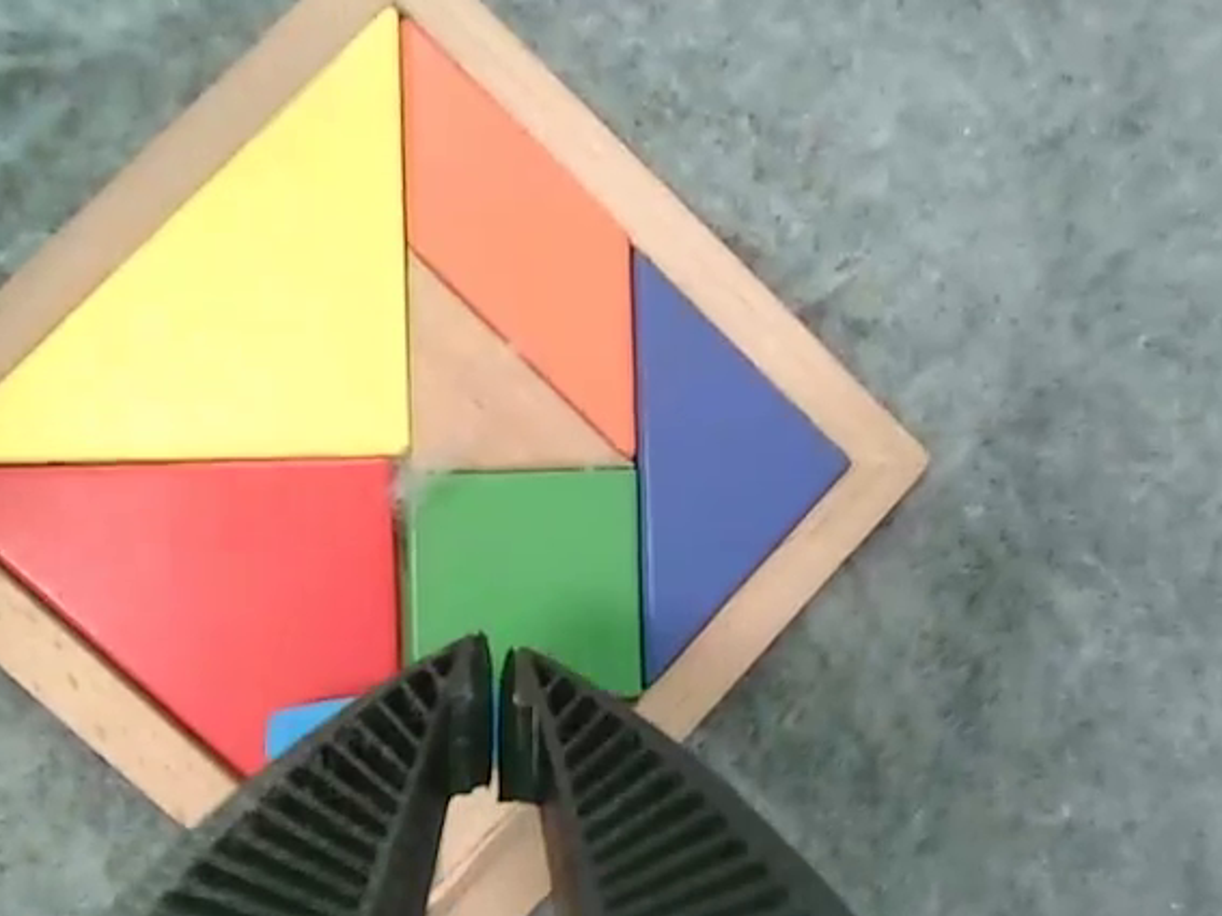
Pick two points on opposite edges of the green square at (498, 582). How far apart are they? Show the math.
True size ≈ 3.9 cm
Opposite edges: (401, 584), (638, 580)
Apparent size = √((638 - 401)² + (584 - 580)²) = 237 px
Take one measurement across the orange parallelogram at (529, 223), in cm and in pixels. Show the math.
True size ≈ 2.8 cm
Opposite edges: (459, 297), (574, 178)
Apparent size = √((574 - 459)² + (297 - 178)²) = 165 px
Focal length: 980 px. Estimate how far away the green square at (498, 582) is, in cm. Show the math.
Depth = focal length × true size / apparent size = 980 × 3.9 / 237 = 16.1 cm
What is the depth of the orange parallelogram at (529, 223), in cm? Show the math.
Depth = focal length × true size / apparent size = 980 × 2.8 / 165 = 16.6 cm
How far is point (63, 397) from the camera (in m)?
0.16
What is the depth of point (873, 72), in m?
0.17
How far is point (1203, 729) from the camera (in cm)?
17.7
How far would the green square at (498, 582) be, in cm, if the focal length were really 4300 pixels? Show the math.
Depth = focal length × true size / apparent size = 4300 × 3.9 / 237 = 70.8 cm
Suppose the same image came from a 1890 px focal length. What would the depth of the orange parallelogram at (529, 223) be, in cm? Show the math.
Depth = focal length × true size / apparent size = 1890 × 2.8 / 165 = 32.1 cm
